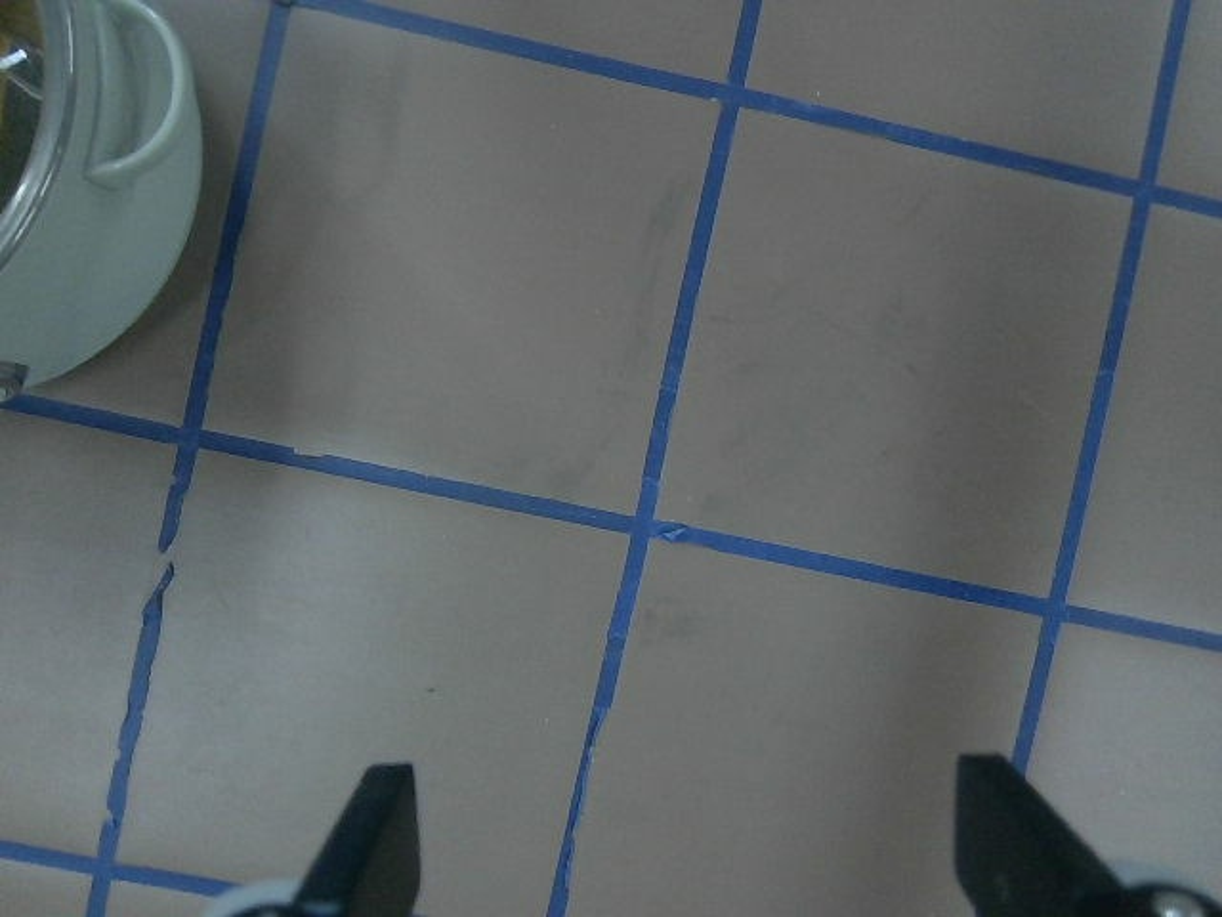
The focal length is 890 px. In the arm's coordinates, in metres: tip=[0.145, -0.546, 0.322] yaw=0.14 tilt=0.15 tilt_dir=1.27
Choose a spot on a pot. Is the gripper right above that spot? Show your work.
Pot: pixel (100, 113)
Spot straight below the gripper: (606, 586)
Gap right in the image ≈ -0.197 m
Gap up in the image ≈ 0.202 m
Image right, in the arm's axes = (cos(yaw), sin(yaw)) = (cos(0.14), sin(0.14)) = (0.990, 0.140)
Image up, in the arm's axes = (-sin(yaw), cos(yaw)) = (-0.140, 0.990)
Move = gap right * image right + gap up * image up = -0.197 * (0.990, 0.140) + 0.202 * (-0.140, 0.990) = (-0.223, 0.172) m
New position = tip + move = (0.145, -0.546) + (-0.223, 0.172) = (-0.078, -0.374) m
Distance to move = sqrt((-0.223)^2 + 0.172^2) = 0.282 m
Lined up (within 0.02 m)? 0.282 >= 0.02, so no
